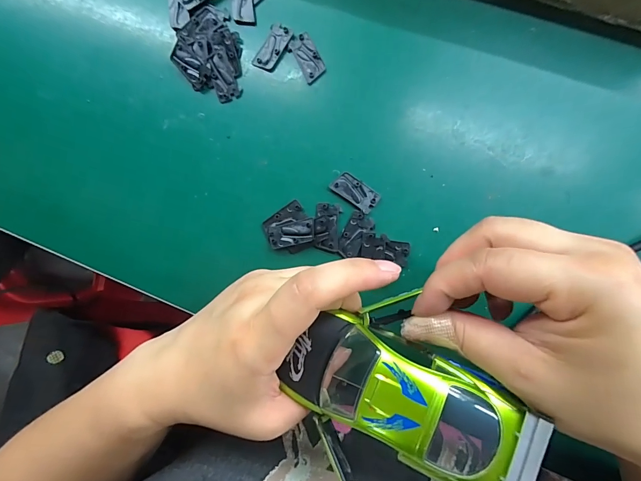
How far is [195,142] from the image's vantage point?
260 millimetres

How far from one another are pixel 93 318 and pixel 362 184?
1.658 ft

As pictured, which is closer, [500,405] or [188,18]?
[500,405]

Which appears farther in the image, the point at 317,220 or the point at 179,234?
the point at 179,234

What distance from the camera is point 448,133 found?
23.9cm

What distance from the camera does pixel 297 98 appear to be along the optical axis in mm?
251

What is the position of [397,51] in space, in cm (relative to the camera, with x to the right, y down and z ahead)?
(5.3, -13.2, 24.1)

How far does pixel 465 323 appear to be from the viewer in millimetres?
156

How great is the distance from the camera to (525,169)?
9.08 inches

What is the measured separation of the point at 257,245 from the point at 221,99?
111 mm

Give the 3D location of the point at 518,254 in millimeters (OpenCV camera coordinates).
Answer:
(77, 6, 134)

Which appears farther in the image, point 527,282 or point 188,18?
point 188,18

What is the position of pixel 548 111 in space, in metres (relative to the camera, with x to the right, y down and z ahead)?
(0.153, -0.086, 0.230)

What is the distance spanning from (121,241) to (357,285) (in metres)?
0.224

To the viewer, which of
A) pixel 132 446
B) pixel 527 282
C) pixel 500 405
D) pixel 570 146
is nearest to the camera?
pixel 527 282

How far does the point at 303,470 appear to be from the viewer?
0.201 metres

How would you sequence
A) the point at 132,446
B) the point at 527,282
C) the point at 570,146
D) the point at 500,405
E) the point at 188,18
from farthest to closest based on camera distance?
the point at 188,18
the point at 570,146
the point at 132,446
the point at 500,405
the point at 527,282

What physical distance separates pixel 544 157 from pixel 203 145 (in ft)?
0.788

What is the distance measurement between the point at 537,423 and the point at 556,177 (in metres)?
0.161

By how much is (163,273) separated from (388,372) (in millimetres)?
194

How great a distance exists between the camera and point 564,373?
0.426 feet

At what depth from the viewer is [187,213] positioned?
0.268 meters

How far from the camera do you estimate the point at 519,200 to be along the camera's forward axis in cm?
23.0
